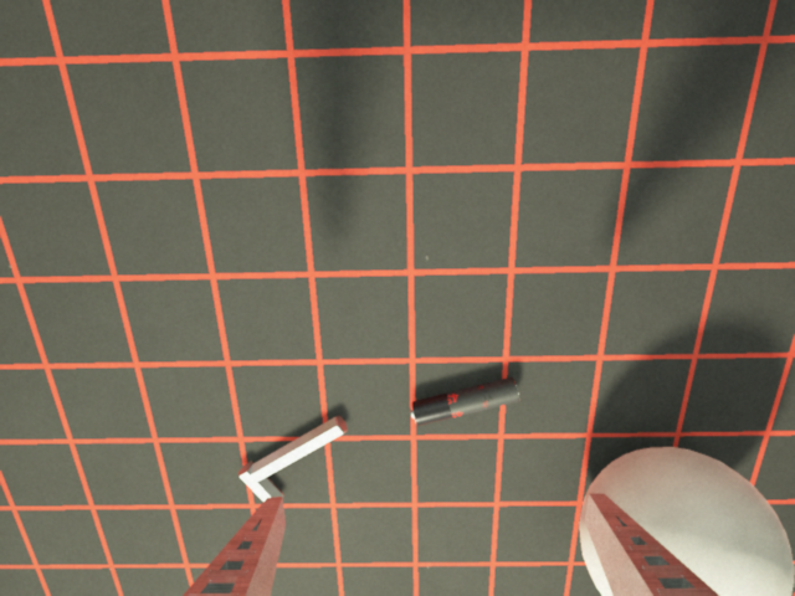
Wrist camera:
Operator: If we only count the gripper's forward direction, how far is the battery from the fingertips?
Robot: 2.4 inches
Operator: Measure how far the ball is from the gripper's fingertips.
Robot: 3.7 inches
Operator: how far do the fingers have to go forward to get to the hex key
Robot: 2.5 inches
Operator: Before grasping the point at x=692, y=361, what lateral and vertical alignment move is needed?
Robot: right 4.4 inches; up 0.5 inches
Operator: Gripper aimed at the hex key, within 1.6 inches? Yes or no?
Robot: no
